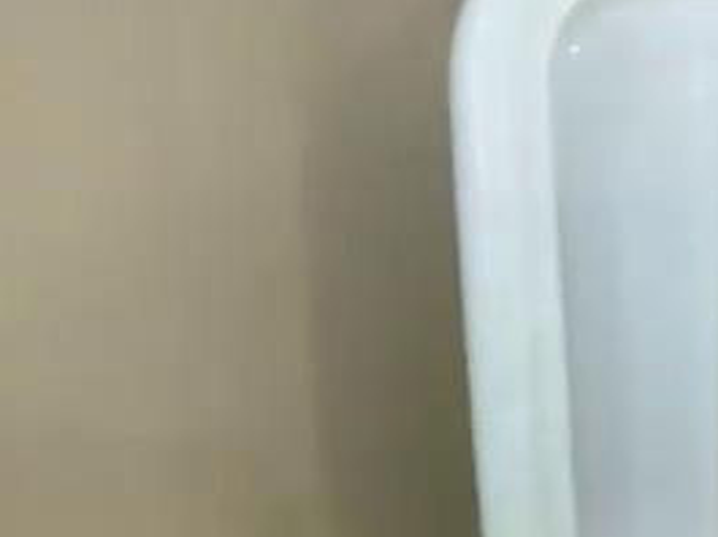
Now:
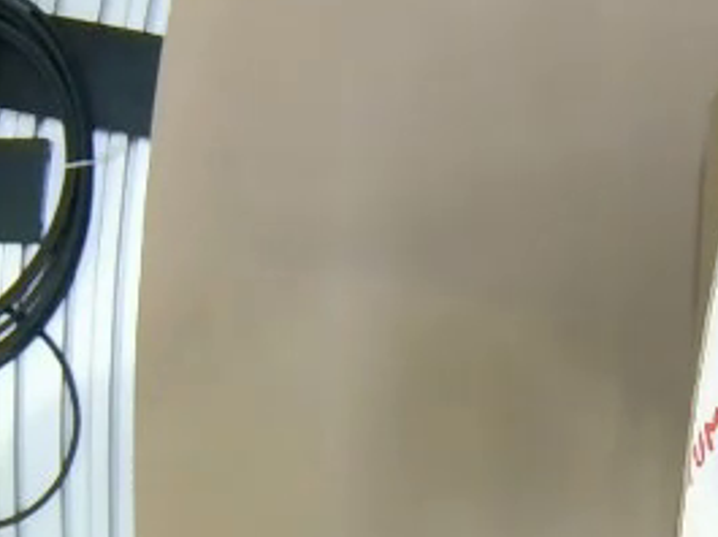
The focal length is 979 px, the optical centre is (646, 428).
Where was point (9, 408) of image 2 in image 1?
out of view
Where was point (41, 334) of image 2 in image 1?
out of view
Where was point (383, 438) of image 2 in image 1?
out of view
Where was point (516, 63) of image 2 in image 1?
out of view
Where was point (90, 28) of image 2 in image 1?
out of view
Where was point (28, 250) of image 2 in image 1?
out of view
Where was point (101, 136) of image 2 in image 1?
out of view
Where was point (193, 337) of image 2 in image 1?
out of view
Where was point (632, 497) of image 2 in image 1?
out of view
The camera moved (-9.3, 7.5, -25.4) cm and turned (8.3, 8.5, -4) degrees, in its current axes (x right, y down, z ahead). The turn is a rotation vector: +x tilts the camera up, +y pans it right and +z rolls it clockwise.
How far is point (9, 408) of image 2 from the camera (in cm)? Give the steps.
Match in image 1: out of view, so can't triangulate
Depth by eye ≈ 47.8 cm
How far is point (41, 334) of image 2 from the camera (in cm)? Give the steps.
Match in image 1: out of view, so can't triangulate
Depth by eye ≈ 47.9 cm
